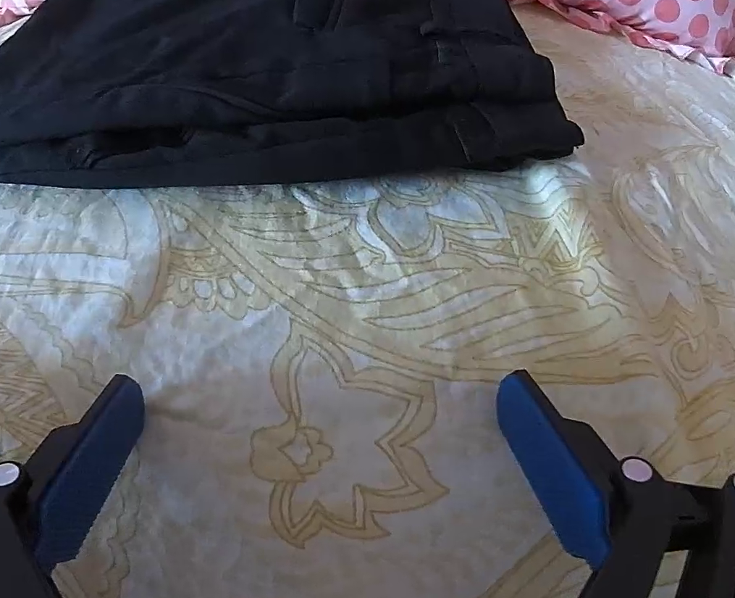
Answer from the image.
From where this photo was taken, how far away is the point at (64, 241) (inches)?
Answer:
Depth: 5 in.
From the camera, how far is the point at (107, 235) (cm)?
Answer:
About 14 cm.
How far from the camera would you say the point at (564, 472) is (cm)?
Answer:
8 cm or so.
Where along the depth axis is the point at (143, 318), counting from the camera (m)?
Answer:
0.12 m from the camera.
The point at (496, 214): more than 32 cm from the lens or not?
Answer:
No
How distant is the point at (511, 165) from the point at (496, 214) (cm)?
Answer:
Somewhere around 3 cm.
